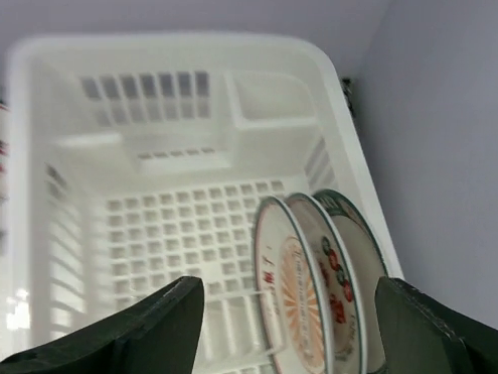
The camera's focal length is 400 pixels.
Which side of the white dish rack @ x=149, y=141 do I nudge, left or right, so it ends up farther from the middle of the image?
Right
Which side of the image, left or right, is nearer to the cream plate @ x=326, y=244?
Right
